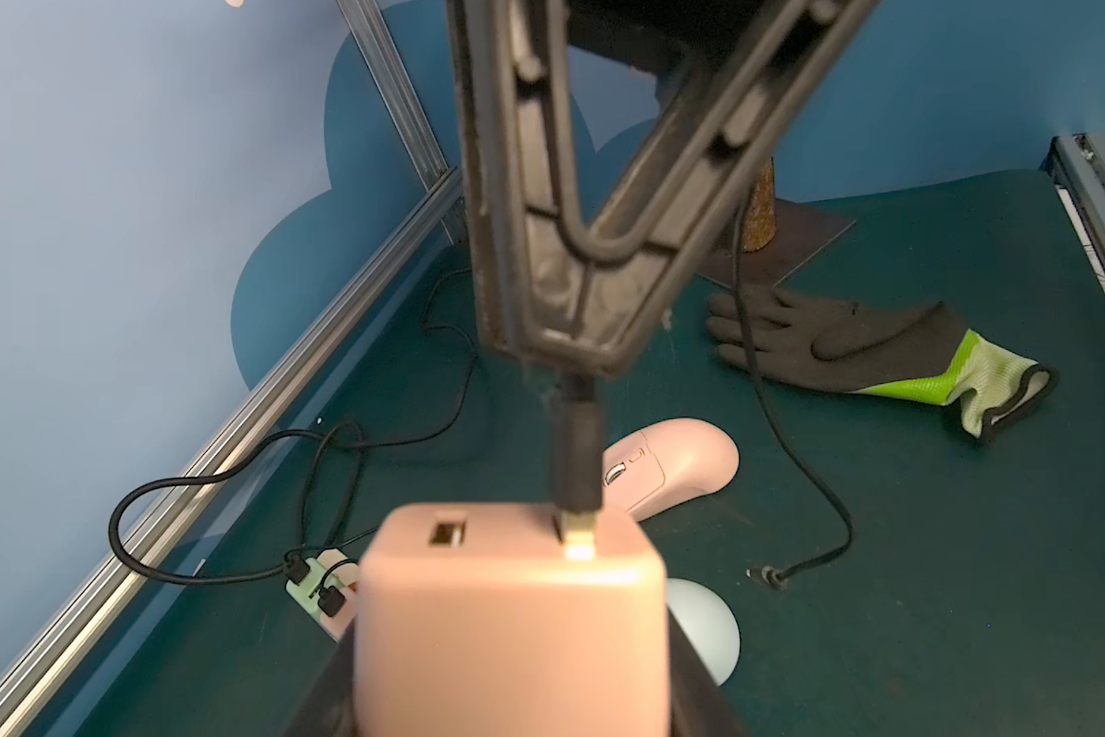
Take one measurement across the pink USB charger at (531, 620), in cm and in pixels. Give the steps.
Physical size ≈ 4.0 cm
Edge pixels: (355, 620), (667, 620)
Size in pixels = 667 - 355 = 312 px
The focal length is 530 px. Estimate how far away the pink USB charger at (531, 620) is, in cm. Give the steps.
Depth = focal length · physical size / size in pixels = 530 · 4.0 / 312 = 6.8 cm
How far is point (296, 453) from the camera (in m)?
0.584
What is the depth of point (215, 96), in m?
0.532
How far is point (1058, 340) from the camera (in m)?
0.374
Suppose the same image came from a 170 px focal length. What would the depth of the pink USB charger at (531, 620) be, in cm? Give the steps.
Depth = focal length · physical size / size in pixels = 170 · 4.0 / 312 = 2.2 cm
